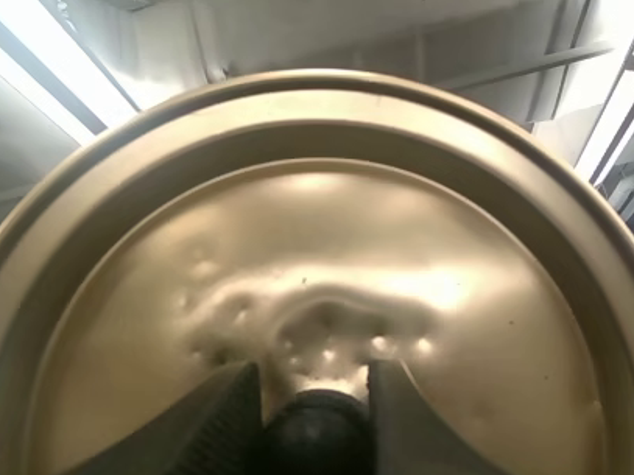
point (31,161) camera range: 2.51 m
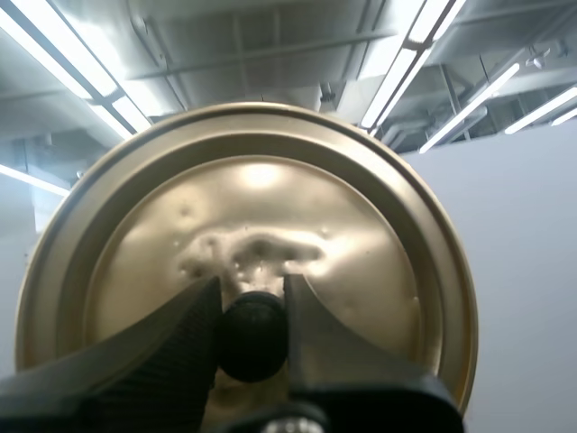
point (444,87) camera range: 3.77 m
